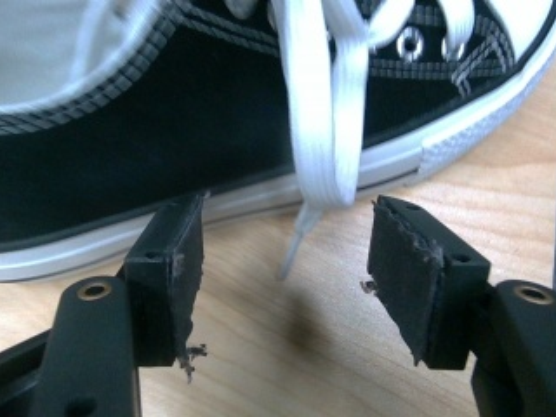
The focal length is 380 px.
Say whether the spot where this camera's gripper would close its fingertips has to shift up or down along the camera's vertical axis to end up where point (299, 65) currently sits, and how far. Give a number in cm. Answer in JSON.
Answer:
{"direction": "up", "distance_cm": 4.1}

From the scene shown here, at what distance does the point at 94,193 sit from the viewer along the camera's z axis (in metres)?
0.104

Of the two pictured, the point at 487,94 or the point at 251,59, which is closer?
the point at 251,59

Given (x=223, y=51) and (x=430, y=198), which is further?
(x=430, y=198)

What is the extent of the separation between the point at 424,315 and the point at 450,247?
0.047 feet

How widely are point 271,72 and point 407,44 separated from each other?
49 mm

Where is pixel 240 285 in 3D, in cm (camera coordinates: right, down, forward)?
(-1.3, 2.7, 13.4)

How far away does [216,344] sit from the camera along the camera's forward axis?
0.408 feet

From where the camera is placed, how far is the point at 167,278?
0.068m

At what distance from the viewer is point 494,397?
0.219ft

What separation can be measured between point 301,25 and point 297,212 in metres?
0.072

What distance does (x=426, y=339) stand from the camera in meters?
0.078

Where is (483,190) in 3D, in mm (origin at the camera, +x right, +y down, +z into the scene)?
(84, -7, 161)

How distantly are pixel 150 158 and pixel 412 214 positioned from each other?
70mm

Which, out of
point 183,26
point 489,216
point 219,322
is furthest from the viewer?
point 489,216

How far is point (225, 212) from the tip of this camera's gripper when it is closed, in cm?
2.6

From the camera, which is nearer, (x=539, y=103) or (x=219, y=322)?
(x=219, y=322)

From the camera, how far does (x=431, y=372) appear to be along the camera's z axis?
0.128 m

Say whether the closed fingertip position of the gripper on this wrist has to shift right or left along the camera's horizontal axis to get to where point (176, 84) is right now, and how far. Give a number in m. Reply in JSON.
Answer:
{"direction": "left", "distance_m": 0.026}

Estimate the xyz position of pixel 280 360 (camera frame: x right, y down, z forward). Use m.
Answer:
(0.001, 0.050, 0.125)

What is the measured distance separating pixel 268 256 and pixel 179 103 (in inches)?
2.58

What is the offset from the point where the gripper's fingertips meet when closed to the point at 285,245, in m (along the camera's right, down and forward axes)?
(0.002, 0.007, 0.029)

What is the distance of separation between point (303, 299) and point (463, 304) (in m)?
0.067

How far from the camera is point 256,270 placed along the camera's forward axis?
0.137 m

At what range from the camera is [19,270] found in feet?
0.371

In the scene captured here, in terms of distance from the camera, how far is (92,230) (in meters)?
0.112

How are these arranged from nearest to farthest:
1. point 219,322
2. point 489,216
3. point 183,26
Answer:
1. point 183,26
2. point 219,322
3. point 489,216
